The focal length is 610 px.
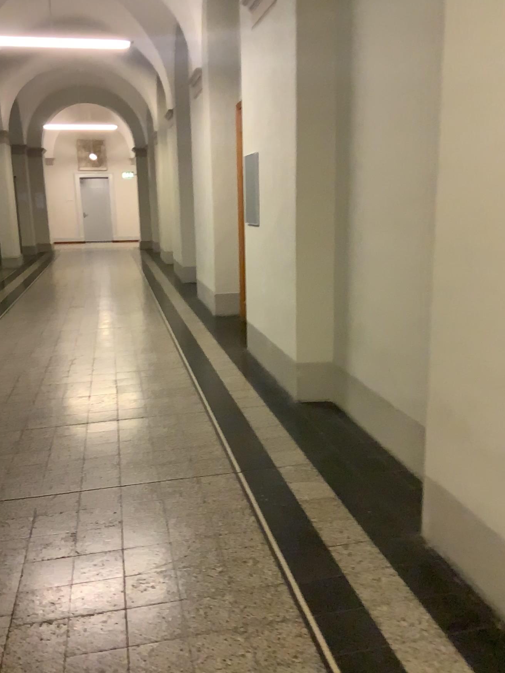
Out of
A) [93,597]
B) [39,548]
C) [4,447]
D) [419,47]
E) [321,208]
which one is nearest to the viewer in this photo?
[93,597]

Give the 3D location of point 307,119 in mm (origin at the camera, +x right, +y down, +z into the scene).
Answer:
(358, -1426, 3999)

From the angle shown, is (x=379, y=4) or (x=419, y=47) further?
(x=379, y=4)

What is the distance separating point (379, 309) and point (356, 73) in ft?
4.78

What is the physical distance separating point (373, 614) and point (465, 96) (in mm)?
1837

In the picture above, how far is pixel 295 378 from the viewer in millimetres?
4517

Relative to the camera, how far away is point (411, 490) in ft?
10.1

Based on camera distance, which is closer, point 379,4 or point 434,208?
point 434,208

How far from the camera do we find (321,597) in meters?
2.27

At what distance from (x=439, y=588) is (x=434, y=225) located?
1368 millimetres

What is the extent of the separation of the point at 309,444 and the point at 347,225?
4.91 ft

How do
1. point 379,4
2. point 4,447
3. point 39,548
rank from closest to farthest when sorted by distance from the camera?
point 39,548 < point 379,4 < point 4,447

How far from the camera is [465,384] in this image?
2.28 m

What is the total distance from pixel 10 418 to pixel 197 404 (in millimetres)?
1276

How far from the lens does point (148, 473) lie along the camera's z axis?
3.30m

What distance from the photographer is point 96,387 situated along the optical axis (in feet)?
15.6

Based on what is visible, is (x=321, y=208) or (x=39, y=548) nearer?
(x=39, y=548)

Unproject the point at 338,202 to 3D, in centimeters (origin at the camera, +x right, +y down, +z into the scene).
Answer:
(59, -92, 420)

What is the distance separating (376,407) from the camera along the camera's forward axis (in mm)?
3711

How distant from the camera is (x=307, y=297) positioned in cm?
426

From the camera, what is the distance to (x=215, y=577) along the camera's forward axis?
240 cm

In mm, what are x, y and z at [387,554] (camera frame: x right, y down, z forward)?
(554, 892, 2531)

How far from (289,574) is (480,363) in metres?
1.09
